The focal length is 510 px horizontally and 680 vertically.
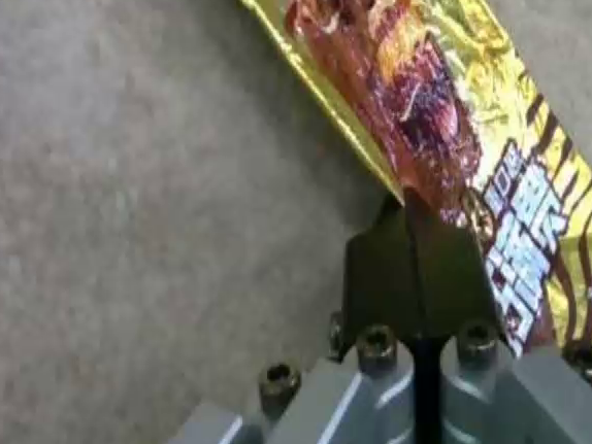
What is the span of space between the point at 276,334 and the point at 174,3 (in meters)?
0.075

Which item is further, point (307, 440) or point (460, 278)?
point (460, 278)

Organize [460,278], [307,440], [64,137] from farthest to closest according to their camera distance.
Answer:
1. [64,137]
2. [460,278]
3. [307,440]

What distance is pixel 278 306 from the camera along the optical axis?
13.5 centimetres

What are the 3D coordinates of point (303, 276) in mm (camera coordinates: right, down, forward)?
(3, 11, 138)

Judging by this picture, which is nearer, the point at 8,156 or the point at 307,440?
the point at 307,440

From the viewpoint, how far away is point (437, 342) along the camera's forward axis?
4.04 inches

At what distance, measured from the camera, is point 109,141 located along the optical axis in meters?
0.135

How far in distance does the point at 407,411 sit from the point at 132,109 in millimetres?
90

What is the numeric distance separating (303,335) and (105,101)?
2.68 inches

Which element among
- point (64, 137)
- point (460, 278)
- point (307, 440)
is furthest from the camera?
point (64, 137)

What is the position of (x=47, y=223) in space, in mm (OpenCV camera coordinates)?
(-58, 0, 129)

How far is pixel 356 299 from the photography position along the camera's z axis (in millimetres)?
113

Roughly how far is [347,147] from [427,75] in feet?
0.093

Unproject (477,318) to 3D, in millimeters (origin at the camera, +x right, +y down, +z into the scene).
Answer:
(38, 15, 104)

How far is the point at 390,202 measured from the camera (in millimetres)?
141

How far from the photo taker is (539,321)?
0.436 ft

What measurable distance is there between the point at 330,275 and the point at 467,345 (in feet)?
0.165

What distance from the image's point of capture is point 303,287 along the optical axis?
13.7 cm

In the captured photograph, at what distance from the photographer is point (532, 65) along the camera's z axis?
6.24 inches

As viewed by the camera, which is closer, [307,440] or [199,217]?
[307,440]

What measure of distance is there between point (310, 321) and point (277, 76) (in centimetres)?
5.4

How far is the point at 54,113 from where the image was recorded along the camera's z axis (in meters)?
0.134
